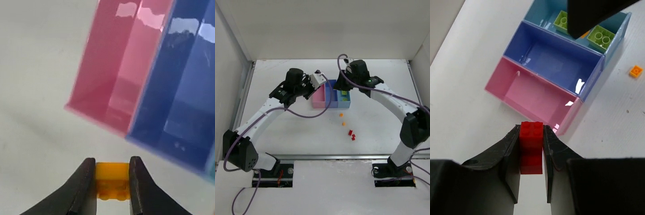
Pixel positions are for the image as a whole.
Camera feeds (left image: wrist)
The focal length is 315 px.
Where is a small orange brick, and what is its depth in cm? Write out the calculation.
Position in the image: (112, 176)
Edge pixels: (112, 163), (112, 199)
Size in pixels = 199 - 163 = 36 px
Physical size ≈ 1.6 cm
Depth = focal length × physical size / size in pixels = 315 × 1.6 / 36 = 14.0 cm
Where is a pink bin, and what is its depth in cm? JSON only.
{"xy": [132, 35], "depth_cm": 34.7}
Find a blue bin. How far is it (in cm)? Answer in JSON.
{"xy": [211, 51], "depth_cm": 30.4}
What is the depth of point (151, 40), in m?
0.337
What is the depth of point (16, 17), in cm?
44.2
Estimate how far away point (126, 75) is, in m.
0.353
